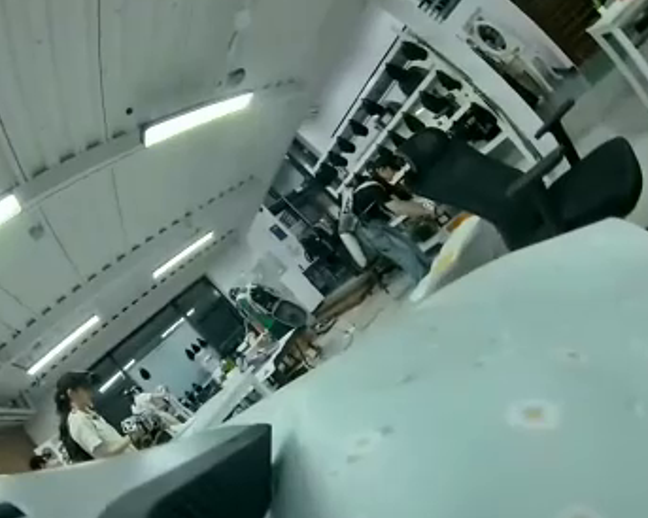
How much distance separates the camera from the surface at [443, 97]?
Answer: 8.3 feet.
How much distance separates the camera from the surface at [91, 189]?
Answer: 6.9 feet.
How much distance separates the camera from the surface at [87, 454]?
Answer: 3.5 feet.
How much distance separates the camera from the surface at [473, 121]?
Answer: 8.1 feet.
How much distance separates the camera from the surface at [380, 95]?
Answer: 9.8 feet.
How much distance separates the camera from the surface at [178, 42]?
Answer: 5.8 feet.
